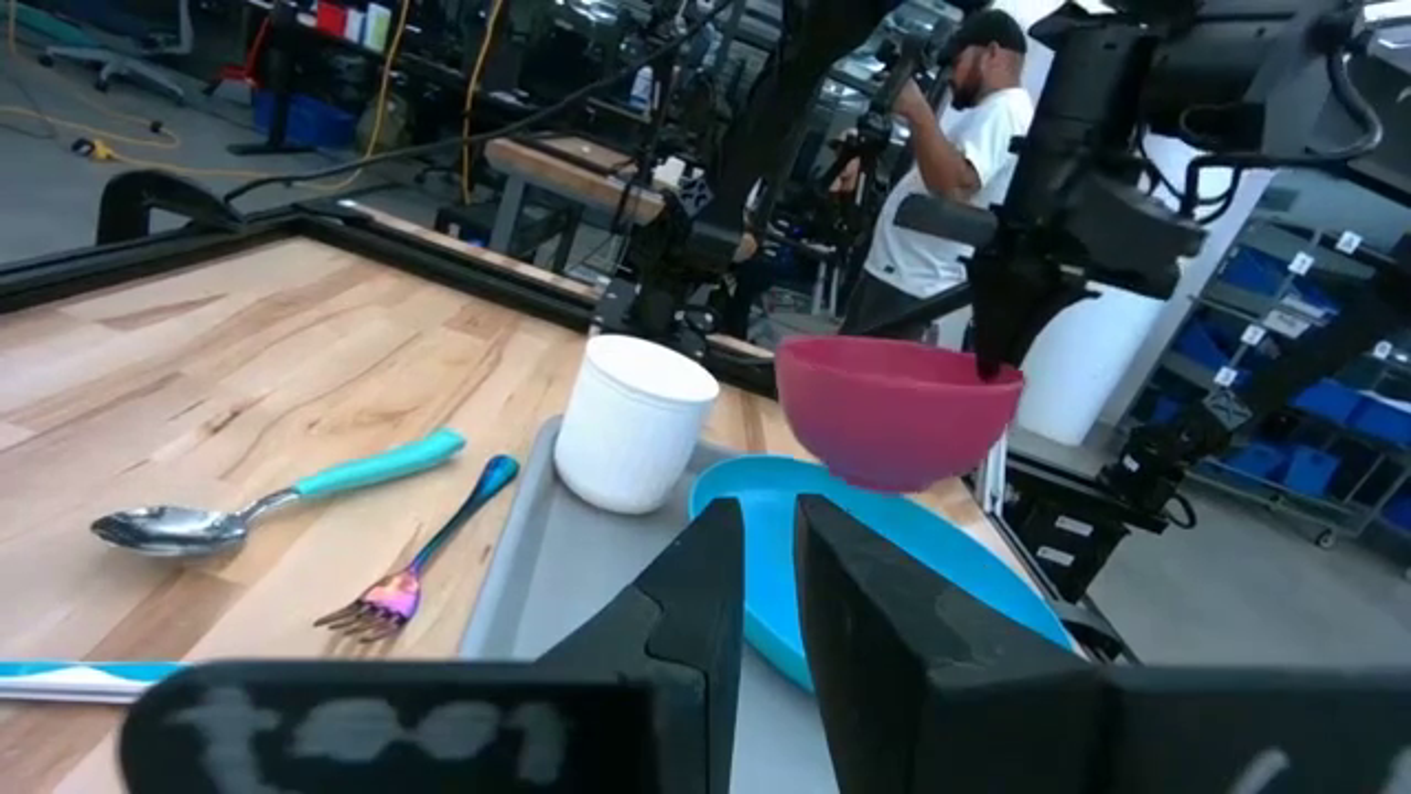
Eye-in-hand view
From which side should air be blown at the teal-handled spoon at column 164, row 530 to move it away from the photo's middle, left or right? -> right
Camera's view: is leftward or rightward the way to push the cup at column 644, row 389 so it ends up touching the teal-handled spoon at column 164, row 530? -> leftward
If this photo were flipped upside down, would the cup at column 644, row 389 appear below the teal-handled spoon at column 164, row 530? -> yes
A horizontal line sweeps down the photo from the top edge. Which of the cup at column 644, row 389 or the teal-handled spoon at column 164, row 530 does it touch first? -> the cup
